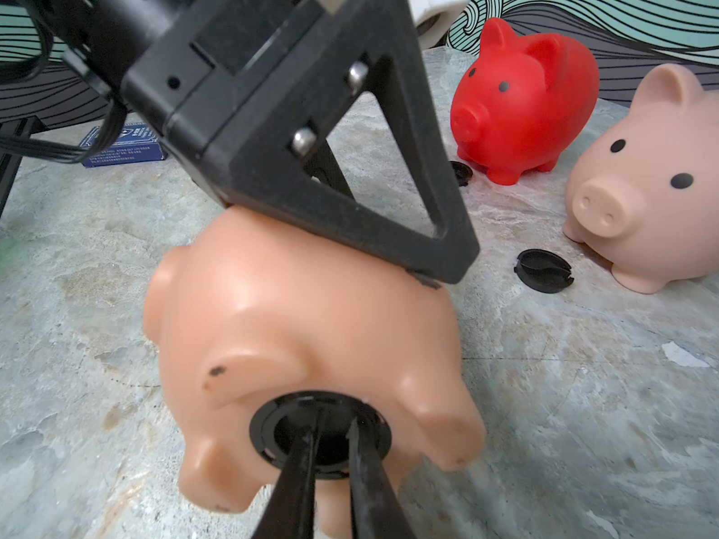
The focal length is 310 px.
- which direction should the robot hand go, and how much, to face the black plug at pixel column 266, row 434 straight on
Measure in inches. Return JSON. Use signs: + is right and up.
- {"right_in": -0.7, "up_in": 0.3}
